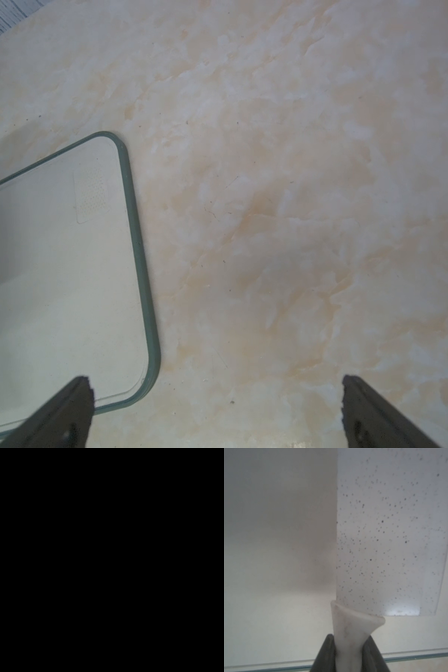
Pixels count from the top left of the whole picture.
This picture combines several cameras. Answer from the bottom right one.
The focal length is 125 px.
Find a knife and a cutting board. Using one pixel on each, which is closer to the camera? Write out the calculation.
Knife: pixel (385, 535), depth ≈ 8.0 cm
Cutting board: pixel (239, 545), depth ≈ 13.1 cm
Comparison: 8.0 < 13.1
Closer: knife
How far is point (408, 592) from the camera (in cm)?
8.6
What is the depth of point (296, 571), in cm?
14.1
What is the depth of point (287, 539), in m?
0.136
